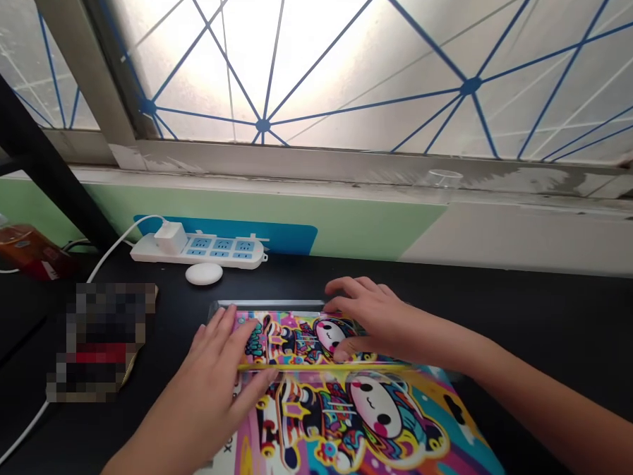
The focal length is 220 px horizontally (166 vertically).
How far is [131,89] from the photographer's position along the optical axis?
246mm

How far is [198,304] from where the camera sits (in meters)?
0.33

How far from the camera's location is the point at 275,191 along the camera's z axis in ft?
1.14

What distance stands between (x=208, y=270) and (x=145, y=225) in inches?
7.63

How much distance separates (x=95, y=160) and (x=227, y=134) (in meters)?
0.28

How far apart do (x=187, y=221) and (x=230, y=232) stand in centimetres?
8.7

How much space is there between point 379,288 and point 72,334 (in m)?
0.36

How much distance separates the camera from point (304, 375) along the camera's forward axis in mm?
278

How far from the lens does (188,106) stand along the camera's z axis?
0.910 ft

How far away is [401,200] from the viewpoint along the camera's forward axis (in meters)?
0.40

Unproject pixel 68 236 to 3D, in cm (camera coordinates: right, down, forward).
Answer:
(-51.9, -0.2, 36.2)

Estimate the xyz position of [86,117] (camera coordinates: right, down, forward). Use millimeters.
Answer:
(-381, -269, 286)

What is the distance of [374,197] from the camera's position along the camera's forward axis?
0.39 m

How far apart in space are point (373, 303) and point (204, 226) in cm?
32.7

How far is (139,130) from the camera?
0.29 metres

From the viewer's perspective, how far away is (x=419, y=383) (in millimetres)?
309

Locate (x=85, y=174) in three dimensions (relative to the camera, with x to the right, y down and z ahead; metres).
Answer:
(-0.398, -0.147, 0.301)
